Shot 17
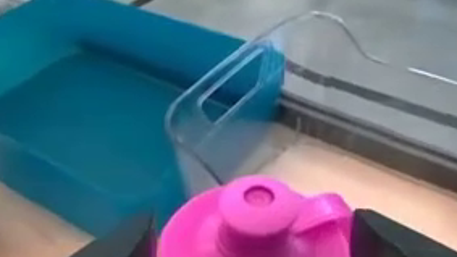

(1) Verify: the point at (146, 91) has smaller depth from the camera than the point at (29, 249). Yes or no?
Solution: No.
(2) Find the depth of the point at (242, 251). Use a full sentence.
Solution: The z-distance from the camera to the point at (242, 251) is 11.0 cm.
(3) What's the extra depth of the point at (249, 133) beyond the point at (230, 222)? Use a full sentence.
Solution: The depth offset of the point at (249, 133) relative to the point at (230, 222) is 28.0 cm.
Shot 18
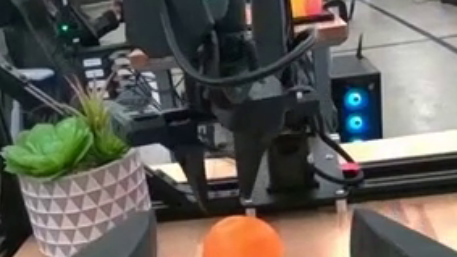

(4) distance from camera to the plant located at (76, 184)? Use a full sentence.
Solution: Along the camera's viewing axis, the plant located at (76, 184) is 50.6 cm out.
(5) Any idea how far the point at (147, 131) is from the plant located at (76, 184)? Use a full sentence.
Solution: A straight line from the point at (147, 131) to the plant located at (76, 184) would be 10.6 cm long.
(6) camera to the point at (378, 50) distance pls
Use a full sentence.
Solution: The camera depth at the point at (378, 50) is 467.6 cm.
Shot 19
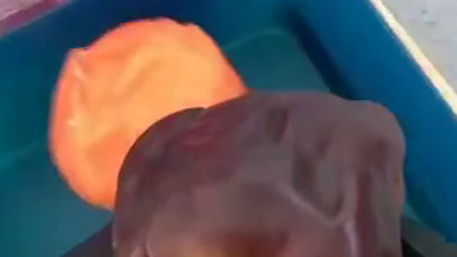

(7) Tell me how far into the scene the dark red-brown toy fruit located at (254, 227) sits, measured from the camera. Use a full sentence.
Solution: Looking through the camera, the dark red-brown toy fruit located at (254, 227) is about 7.3 cm away.
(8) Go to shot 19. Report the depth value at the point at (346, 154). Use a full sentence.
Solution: The range from the camera to the point at (346, 154) is 8.0 cm.
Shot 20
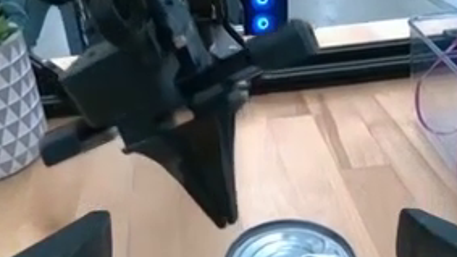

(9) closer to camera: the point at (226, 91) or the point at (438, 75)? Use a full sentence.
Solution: Of the point at (226, 91) and the point at (438, 75), the lower depth value goes to the point at (226, 91).
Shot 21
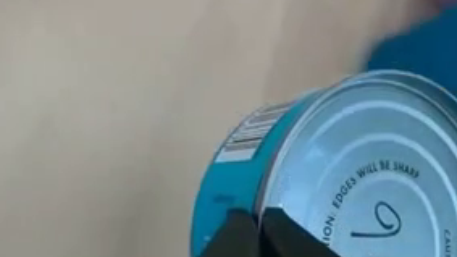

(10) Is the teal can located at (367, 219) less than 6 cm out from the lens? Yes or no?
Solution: No.
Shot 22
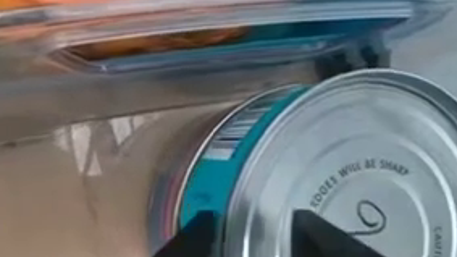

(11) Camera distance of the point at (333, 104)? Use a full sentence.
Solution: Measured from the camera, the point at (333, 104) is 11.1 cm away.
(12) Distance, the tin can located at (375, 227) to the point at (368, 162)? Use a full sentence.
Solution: Between the tin can located at (375, 227) and the point at (368, 162), the distance is 1.5 cm.
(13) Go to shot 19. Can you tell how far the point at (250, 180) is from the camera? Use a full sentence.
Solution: The point at (250, 180) sits 7.6 cm from the camera.
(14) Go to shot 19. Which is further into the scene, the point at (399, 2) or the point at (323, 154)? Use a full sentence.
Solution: Comparing the point at (323, 154) and the point at (399, 2), the more distant object is the point at (399, 2).
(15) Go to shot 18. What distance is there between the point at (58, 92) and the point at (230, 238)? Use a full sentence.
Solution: The actual distance between the point at (58, 92) and the point at (230, 238) is close to 29.8 cm.
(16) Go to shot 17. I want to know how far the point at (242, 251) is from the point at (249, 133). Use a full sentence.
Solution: The point at (249, 133) lies at a distance from the point at (242, 251) of about 27.9 cm.
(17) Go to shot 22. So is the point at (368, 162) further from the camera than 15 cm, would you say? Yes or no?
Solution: No.
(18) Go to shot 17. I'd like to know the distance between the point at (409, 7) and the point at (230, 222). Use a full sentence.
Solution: A string stretched from the point at (409, 7) to the point at (230, 222) would measure 264.9 cm.
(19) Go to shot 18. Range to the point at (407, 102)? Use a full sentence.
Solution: The point at (407, 102) sits 335.3 cm from the camera.
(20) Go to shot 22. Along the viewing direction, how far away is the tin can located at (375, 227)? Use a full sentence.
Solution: Looking through the camera, the tin can located at (375, 227) is about 11.9 cm away.
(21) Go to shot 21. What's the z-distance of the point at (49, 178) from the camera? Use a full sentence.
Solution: From the lens, the point at (49, 178) is about 18.3 cm away.
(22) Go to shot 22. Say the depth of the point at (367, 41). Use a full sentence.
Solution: The distance from the camera to the point at (367, 41) comes out to 15.3 cm.
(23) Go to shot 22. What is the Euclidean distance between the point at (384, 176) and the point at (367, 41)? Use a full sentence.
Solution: A string stretched from the point at (384, 176) to the point at (367, 41) would measure 5.1 cm.
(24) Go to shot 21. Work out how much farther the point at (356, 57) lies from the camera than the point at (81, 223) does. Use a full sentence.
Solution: The front-to-back separation from the point at (81, 223) back to the point at (356, 57) is 11.7 cm.
